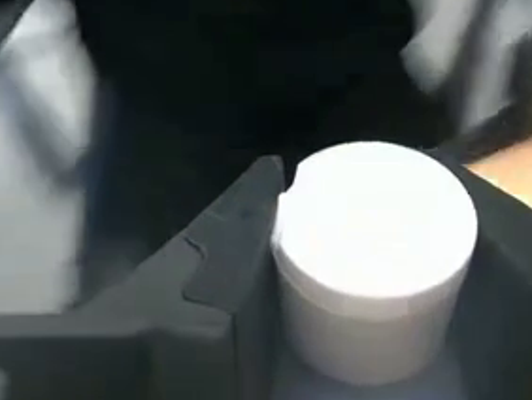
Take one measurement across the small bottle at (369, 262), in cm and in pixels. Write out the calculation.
Real size ≈ 2.3 cm
Edges: (272, 233), (458, 290)
Size in pixels = √((458 − 272)² + (290 − 233)²) = 195 px
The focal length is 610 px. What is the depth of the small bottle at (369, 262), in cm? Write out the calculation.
Distance = focal length × real size / size in pixels = 610 × 2.3 / 195 = 7.2 cm
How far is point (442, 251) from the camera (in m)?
0.073
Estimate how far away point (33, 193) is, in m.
1.470
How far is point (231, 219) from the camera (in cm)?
7.9
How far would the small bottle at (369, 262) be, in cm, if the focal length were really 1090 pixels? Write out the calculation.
Distance = focal length × real size / size in pixels = 1090 × 2.3 / 195 = 12.9 cm
